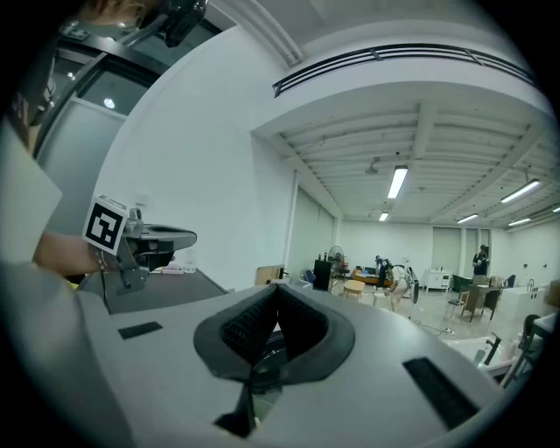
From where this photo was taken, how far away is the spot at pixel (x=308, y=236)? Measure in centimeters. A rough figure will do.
328 centimeters, roughly.
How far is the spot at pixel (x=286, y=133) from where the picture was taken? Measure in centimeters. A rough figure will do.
I'd say 177 centimeters.
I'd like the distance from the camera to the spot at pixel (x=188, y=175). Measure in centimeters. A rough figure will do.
It's about 98 centimeters away.
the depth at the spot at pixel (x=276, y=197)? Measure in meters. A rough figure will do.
That's 1.98 meters.
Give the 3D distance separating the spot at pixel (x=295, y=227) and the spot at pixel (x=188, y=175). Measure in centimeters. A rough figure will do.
Straight line: 214 centimeters.
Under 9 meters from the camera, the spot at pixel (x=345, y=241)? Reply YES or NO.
YES.
